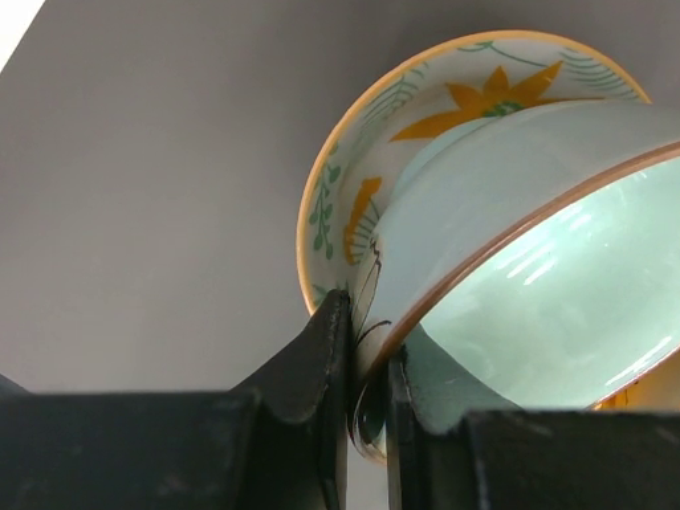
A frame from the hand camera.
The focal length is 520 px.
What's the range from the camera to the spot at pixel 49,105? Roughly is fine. 0.20m.
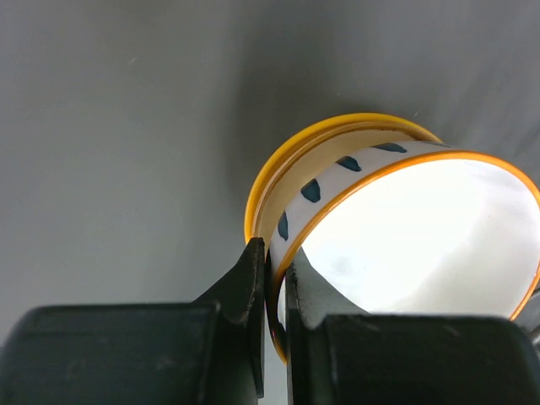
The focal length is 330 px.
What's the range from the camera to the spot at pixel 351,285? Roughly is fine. 0.16m.
